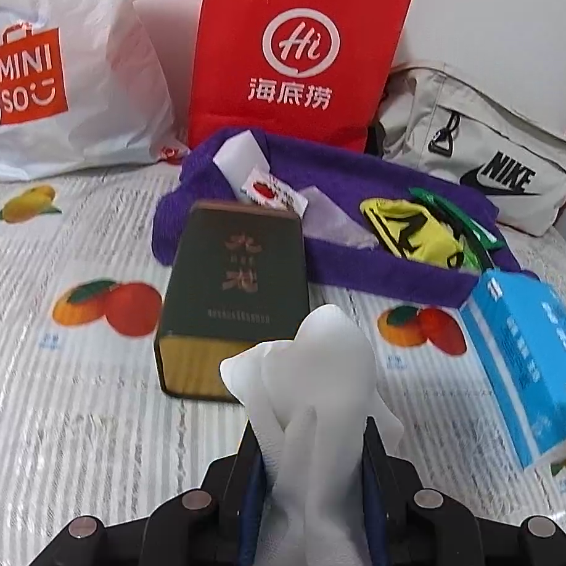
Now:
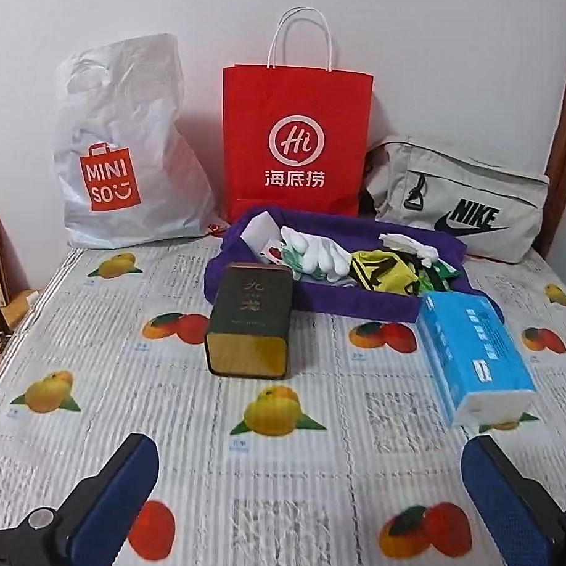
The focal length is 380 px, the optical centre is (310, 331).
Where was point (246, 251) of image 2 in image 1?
[221, 183]
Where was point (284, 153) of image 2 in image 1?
[281, 58]
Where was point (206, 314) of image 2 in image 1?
[155, 284]
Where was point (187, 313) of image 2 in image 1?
[124, 280]
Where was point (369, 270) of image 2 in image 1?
[396, 229]
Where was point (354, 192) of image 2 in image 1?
[366, 122]
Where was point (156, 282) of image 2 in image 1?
[80, 228]
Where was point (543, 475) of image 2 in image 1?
out of view
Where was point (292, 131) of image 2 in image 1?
[298, 29]
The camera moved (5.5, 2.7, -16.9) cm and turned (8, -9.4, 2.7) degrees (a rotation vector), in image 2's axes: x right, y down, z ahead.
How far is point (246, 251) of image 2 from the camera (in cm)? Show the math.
Match in image 1: (221, 183)
Lens distortion: too large to triangulate
Depth ≈ 48.6 cm
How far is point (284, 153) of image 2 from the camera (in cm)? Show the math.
Match in image 1: (281, 58)
Lens distortion: too large to triangulate
Depth ≈ 54.9 cm
